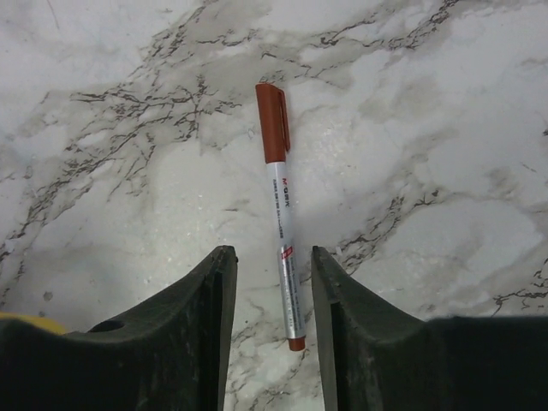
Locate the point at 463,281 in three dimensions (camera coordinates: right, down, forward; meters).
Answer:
(0.101, 0.040, 0.192)

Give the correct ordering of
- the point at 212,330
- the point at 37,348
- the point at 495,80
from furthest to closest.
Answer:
the point at 495,80 → the point at 212,330 → the point at 37,348

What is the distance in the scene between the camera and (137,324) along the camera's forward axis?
0.077 metres

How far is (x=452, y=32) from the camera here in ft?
0.636

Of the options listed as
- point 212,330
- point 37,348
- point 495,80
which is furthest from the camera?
point 495,80

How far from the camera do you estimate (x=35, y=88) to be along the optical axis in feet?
0.715

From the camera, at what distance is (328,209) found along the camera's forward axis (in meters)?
0.200

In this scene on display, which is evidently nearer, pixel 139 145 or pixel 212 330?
pixel 212 330

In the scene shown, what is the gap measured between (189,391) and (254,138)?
5.59 inches

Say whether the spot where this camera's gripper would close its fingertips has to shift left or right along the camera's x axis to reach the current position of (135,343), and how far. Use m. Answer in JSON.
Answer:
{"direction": "left", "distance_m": 0.022}

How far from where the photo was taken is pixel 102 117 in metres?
0.214

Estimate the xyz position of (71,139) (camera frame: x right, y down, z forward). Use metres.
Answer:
(-0.116, -0.038, 0.215)

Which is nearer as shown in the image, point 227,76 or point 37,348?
point 37,348

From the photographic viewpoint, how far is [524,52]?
0.623ft

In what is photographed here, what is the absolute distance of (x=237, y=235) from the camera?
0.673 ft

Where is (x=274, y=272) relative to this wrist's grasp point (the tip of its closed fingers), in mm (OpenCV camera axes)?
(0, 17, 54)

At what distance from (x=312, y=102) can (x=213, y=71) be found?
5.8cm

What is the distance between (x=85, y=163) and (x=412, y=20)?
0.650 ft

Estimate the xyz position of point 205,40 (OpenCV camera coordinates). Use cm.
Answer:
(-3.8, -9.2, 20.8)

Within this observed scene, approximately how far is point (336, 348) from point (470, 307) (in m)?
0.134

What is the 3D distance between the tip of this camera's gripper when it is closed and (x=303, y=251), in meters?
0.055

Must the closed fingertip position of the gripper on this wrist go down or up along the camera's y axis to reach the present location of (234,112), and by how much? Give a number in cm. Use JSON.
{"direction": "up", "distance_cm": 7.1}

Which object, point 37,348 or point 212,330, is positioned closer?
point 37,348

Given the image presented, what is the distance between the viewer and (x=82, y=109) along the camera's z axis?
0.215 m

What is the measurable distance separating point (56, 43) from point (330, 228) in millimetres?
190

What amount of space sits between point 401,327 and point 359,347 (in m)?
0.014

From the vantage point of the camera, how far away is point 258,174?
0.670 ft
